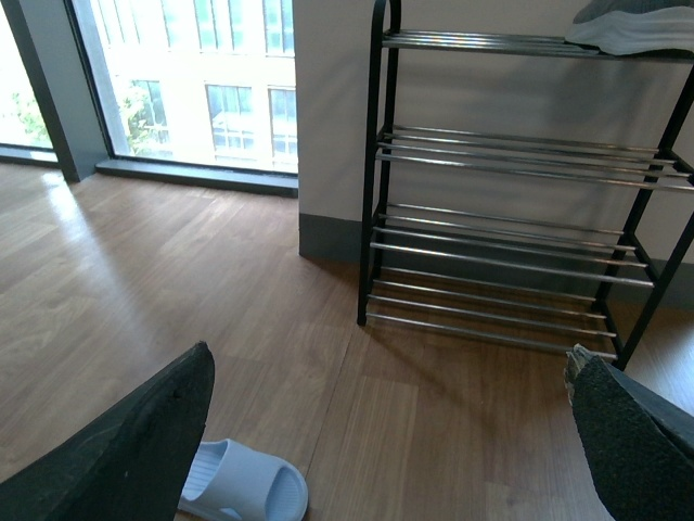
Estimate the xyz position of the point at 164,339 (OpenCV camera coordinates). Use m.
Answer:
(-0.350, 0.139, 0.827)

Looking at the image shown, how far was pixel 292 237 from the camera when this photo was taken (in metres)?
1.197

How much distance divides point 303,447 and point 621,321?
2.282 ft

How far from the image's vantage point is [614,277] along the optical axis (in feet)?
2.892

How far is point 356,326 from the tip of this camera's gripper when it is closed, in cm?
77.2

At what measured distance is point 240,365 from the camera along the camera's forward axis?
77.3cm

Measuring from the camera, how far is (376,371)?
30.17 inches

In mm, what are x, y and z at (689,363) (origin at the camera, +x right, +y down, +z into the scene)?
(628, 177, 786)

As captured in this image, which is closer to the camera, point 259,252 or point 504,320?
point 504,320

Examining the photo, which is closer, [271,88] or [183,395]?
[183,395]

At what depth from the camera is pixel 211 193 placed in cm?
145.9

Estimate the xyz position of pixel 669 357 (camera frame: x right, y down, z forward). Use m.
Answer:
(0.600, 0.169, 0.795)

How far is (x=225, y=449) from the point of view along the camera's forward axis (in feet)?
2.009

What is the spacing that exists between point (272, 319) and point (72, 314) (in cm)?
42.2

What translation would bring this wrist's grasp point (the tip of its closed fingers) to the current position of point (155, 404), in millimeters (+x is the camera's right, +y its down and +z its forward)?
(-43, 3, -26)

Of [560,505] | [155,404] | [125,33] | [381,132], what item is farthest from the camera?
[125,33]

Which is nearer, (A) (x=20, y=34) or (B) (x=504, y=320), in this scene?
(B) (x=504, y=320)

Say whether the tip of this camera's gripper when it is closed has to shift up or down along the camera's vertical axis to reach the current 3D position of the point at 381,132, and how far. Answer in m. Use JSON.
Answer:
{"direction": "up", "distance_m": 0.256}

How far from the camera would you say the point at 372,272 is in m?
1.020

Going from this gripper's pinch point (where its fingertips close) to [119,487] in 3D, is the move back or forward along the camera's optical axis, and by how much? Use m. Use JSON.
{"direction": "back", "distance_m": 0.036}

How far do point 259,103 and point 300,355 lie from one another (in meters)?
1.066

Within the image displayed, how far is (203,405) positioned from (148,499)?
0.022 m

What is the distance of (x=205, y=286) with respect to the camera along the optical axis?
3.231ft

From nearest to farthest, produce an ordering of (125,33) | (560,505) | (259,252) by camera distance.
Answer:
(560,505)
(259,252)
(125,33)

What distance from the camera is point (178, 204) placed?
1.377m

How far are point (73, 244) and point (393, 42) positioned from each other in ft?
3.314

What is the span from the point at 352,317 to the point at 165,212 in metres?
0.769
